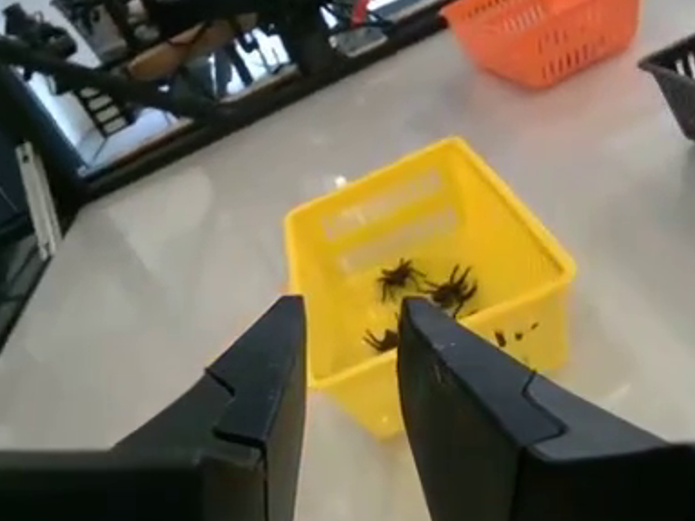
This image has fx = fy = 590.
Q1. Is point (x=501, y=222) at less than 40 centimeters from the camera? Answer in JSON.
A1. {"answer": true}

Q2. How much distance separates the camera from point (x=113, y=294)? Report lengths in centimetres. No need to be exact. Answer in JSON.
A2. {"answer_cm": 53}

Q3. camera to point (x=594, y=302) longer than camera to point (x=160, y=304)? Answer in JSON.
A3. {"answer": false}

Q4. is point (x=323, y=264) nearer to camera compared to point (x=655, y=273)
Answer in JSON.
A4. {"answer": false}

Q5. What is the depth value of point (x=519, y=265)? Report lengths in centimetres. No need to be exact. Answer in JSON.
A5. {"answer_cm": 28}

